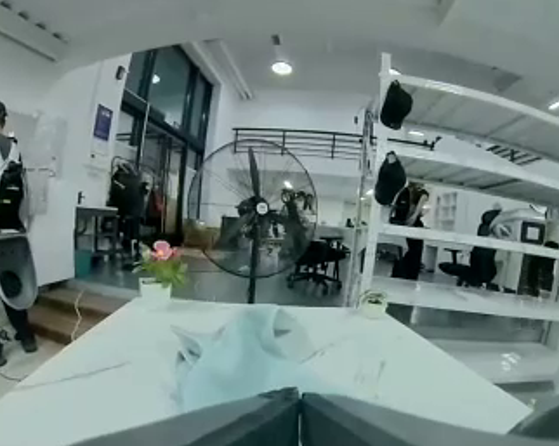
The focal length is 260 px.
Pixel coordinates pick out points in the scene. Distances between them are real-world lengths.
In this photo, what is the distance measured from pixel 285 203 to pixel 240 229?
1.000 ft

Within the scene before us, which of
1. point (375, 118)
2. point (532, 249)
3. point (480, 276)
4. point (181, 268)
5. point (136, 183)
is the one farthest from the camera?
point (136, 183)

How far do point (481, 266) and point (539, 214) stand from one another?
123.2cm

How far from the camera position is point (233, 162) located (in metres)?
1.448

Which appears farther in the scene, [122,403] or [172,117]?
[172,117]

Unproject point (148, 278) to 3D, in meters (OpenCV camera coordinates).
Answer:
(-0.301, 0.120, 0.559)

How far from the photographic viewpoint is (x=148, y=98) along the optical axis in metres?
4.548

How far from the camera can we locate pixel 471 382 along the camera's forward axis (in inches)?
12.32

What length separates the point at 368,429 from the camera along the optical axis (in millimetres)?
60

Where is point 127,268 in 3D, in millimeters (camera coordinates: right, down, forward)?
(-1962, 528, 3107)

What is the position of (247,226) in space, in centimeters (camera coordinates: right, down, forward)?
(-18.2, 1.7, 148.5)

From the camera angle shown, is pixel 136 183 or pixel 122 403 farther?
pixel 136 183

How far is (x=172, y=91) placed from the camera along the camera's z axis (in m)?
5.315

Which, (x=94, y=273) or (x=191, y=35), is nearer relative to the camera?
(x=191, y=35)

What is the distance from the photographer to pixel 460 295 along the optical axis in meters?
1.395

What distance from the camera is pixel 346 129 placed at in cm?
702.3

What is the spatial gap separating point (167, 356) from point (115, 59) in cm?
440.0

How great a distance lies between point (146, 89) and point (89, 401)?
213.17 inches

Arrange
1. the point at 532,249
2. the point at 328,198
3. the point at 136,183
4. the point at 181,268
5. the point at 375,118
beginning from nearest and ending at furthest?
the point at 181,268 → the point at 532,249 → the point at 375,118 → the point at 136,183 → the point at 328,198

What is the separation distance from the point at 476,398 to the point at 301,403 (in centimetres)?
37.5

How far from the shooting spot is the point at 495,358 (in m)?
1.383

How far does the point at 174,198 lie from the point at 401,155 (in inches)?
209.69

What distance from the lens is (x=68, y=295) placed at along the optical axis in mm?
2030
